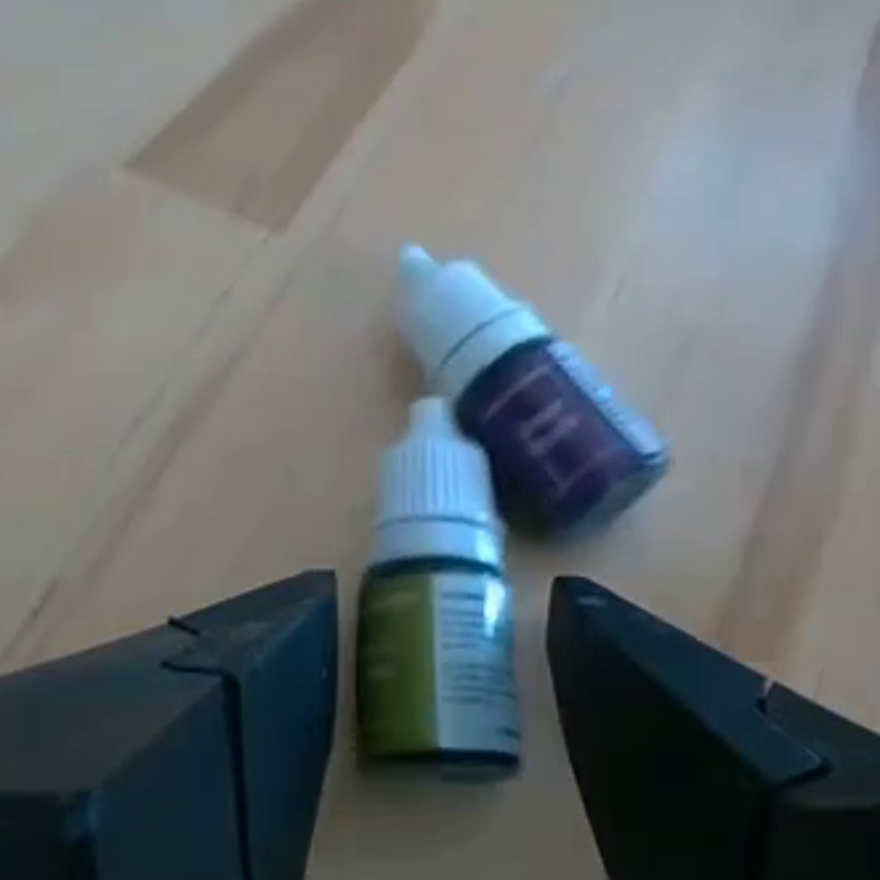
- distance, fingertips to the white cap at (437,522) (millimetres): 13
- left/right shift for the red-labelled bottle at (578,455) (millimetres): right 15
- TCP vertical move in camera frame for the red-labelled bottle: up
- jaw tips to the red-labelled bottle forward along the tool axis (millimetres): 5
